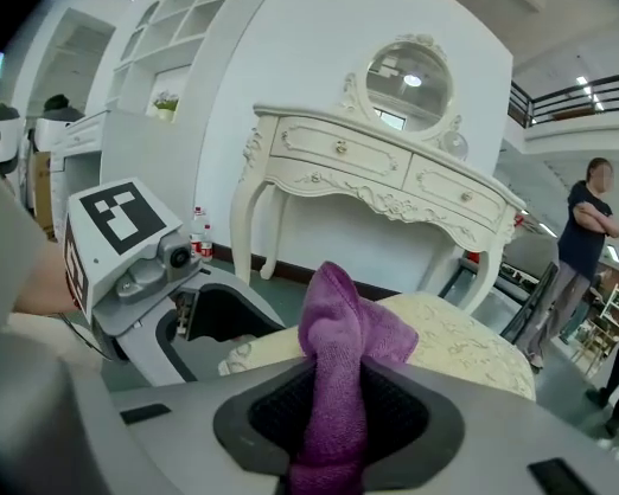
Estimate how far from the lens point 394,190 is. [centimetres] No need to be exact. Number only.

48

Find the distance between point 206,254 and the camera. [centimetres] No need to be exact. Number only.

109

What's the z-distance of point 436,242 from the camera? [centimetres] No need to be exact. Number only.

89

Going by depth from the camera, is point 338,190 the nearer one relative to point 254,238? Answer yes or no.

Yes

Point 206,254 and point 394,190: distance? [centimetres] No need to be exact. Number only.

110

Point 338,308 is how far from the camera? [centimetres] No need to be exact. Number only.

12

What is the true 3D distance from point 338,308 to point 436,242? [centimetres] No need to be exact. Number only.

106

